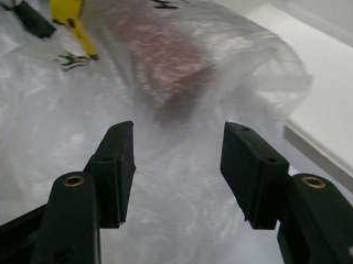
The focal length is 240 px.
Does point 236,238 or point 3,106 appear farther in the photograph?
point 3,106

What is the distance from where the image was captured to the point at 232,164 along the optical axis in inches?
3.75

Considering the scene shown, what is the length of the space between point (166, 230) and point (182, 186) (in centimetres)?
3.5

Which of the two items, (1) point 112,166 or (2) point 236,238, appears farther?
(2) point 236,238

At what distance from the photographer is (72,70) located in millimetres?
245

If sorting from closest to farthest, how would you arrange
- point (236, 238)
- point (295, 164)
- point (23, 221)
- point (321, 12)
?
point (23, 221)
point (236, 238)
point (295, 164)
point (321, 12)

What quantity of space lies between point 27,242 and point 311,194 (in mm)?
77

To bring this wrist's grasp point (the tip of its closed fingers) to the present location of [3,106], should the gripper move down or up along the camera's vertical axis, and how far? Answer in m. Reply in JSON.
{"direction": "up", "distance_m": 0.031}

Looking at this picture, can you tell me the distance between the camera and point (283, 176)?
0.248 feet

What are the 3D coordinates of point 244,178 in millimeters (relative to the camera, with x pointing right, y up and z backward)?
(23, -16, -86)

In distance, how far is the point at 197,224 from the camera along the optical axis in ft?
0.580

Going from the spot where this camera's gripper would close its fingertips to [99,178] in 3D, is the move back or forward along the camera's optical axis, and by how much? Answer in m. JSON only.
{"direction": "back", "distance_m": 0.040}

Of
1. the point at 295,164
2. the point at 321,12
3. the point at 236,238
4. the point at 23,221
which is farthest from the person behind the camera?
the point at 321,12

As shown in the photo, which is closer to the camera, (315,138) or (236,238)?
(236,238)

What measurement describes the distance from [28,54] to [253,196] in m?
0.279

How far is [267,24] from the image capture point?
0.315 m

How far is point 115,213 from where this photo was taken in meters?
0.076

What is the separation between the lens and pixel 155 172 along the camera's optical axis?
0.192 meters

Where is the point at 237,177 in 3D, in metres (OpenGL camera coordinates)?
(0.022, -0.017, -0.091)

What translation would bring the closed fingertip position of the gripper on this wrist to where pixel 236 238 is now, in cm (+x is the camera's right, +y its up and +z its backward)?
(4.3, -6.9, -6.2)

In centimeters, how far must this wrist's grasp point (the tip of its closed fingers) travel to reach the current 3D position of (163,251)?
9.5

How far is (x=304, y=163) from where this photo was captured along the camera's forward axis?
0.685 feet

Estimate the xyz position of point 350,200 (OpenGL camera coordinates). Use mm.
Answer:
(134, -54, -196)

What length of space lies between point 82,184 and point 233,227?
0.141m

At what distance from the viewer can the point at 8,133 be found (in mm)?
205

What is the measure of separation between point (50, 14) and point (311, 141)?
0.313 m
